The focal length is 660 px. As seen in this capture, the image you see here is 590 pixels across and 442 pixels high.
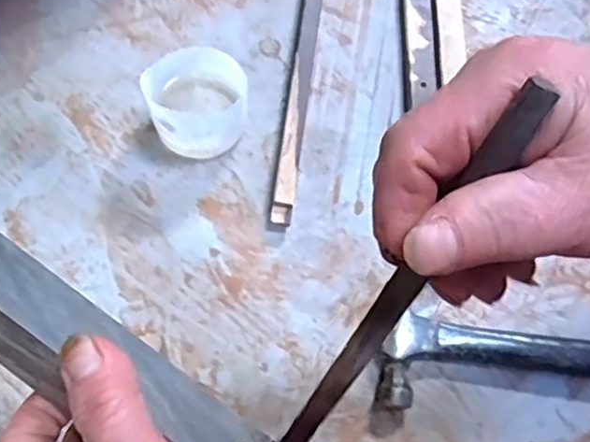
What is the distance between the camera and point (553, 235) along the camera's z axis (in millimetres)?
186

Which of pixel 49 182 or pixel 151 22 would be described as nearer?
pixel 49 182

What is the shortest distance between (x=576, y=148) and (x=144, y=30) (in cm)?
63.7

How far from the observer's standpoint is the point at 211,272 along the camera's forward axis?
64.6 cm

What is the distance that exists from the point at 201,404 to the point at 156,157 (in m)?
0.44

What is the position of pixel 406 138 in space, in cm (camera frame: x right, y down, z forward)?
(3.3, -2.4, 19.4)

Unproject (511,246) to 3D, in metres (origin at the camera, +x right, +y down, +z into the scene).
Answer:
(0.061, 0.007, 0.186)

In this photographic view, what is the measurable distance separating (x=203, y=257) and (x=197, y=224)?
34 mm

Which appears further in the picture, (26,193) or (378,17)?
(378,17)

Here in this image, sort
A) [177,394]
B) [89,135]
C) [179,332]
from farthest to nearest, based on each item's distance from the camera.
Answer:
[89,135], [179,332], [177,394]

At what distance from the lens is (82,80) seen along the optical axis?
0.71 meters

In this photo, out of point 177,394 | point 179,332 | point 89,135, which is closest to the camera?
point 177,394

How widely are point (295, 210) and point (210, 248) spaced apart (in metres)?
0.09

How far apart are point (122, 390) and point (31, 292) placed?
63mm

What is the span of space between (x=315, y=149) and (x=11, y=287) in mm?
455

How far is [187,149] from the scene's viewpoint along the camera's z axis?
66.2 cm

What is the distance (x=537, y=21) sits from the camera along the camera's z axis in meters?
0.76

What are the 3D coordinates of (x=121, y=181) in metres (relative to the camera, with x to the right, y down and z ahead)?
(-0.177, -0.040, 0.678)

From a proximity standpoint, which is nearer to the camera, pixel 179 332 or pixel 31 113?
pixel 179 332

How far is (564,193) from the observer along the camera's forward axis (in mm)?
186

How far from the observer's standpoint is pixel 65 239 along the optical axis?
651mm

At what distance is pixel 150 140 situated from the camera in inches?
27.29

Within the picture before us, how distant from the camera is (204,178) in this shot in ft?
2.22
